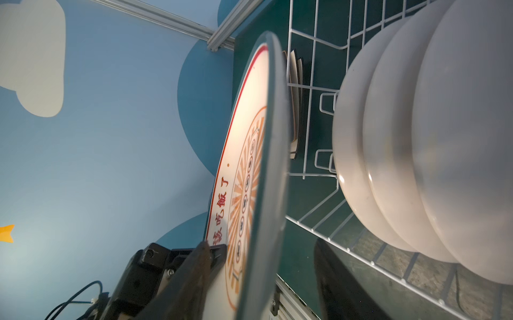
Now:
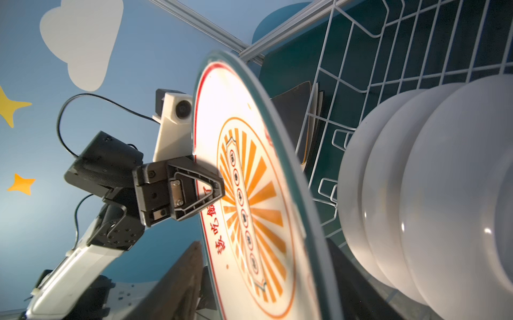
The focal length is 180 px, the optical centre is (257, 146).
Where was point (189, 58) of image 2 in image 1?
[154, 57]
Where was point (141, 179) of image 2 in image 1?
moved
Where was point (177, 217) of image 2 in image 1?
moved
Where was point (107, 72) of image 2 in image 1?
[65, 91]
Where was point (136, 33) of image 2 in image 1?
[87, 41]
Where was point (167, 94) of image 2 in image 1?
moved
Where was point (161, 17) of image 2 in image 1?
[112, 18]
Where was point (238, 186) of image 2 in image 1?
moved
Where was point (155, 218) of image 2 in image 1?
moved
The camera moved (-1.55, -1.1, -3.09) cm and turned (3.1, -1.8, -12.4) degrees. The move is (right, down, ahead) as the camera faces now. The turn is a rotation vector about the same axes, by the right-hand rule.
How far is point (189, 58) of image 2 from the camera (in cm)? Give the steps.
Same point in image 1: (154, 57)
Lens distortion: small, but non-square pixels can throw off triangulation
Depth ≈ 70.2 cm
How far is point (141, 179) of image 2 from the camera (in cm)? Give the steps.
Same point in image 1: it moved, so can't triangulate
Depth ≈ 19.6 cm
